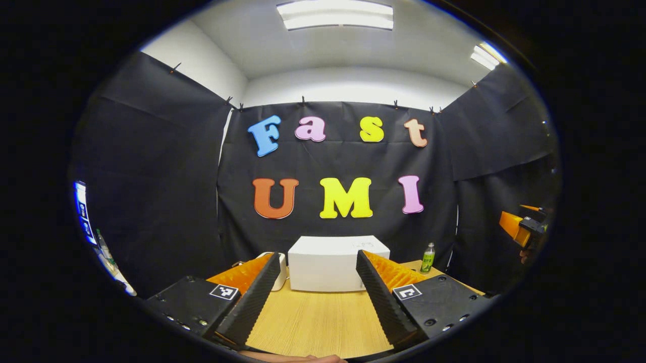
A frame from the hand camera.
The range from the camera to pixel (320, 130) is 1082 millimeters.
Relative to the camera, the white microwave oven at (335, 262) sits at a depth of 536 millimeters.
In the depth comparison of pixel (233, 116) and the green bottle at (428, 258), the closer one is the green bottle at (428, 258).
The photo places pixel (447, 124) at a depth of 961 millimeters.
